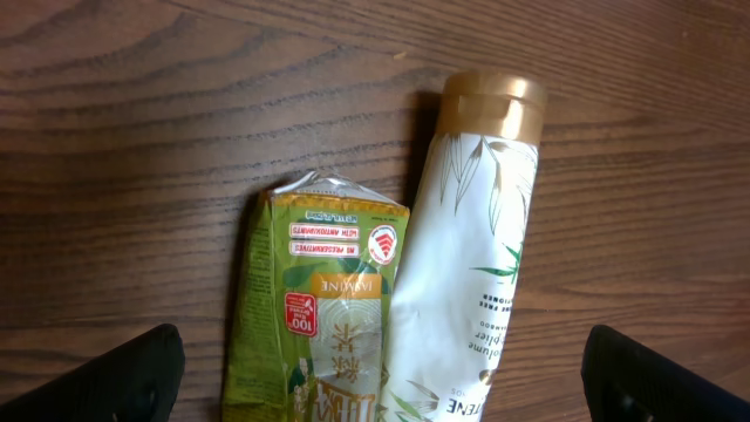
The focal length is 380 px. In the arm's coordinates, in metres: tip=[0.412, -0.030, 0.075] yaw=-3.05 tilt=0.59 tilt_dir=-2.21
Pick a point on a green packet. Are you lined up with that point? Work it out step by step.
Green packet: at (326, 226)
Going straight down, the gripper lands at: (327, 307)
Offset right in the picture ≈ -0.001 m
Offset up in the picture ≈ 0.027 m
Picture right, in the arm's axes = (cos(yaw), sin(yaw)) = (cos(-3.05), sin(-3.05)) = (-0.996, -0.091)
Picture up, in the arm's axes = (-sin(yaw), cos(yaw)) = (0.091, -0.996)
Move = offset right * picture right + offset up * picture up = -0.001 * (-0.996, -0.091) + 0.027 * (0.091, -0.996) = (0.003, -0.027) m
Goal = tip + move = (0.412, -0.030) + (0.003, -0.027) = (0.415, -0.057) m
Length of the move = sqrt(0.003^2 + (-0.027)^2) = 0.027 m
Lined up (within 0.02 m)? 0.027 >= 0.02, so no
